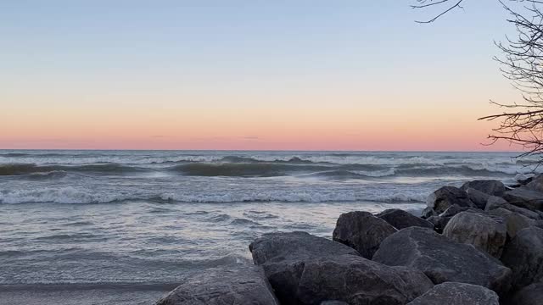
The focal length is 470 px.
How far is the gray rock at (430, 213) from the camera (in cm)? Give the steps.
Opposite edges: (421, 213), (437, 213)
Actual size ≈ 32.3 cm
Apparent size = 437 − 421 = 16 px
Depth = focal length × actual size ÷ apparent size = 470 × 32.3 ÷ 16 = 948.8 cm
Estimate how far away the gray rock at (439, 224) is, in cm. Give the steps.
Opposite edges: (428, 219), (449, 219)
Actual size ≈ 33.3 cm
Apparent size = 449 − 428 = 21 px
Depth = focal length × actual size ÷ apparent size = 470 × 33.3 ÷ 21 = 745.3 cm
